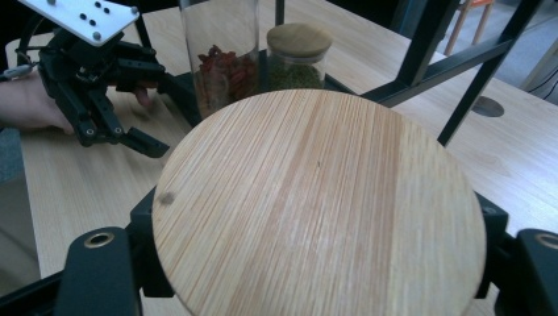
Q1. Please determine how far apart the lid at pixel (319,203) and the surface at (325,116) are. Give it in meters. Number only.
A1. 0.031

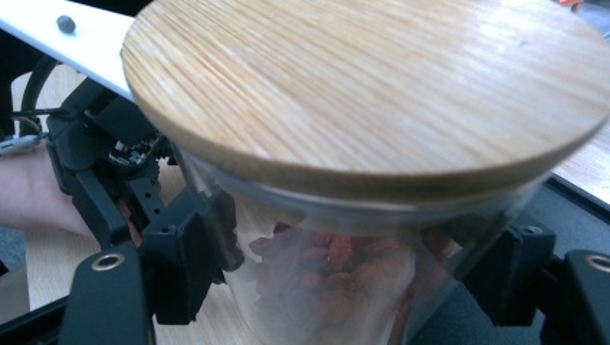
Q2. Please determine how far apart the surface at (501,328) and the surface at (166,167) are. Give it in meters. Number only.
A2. 0.272

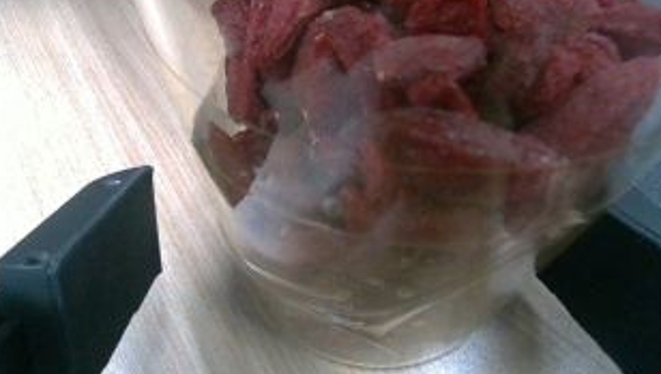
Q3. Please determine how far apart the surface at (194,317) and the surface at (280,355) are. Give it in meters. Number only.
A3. 0.022

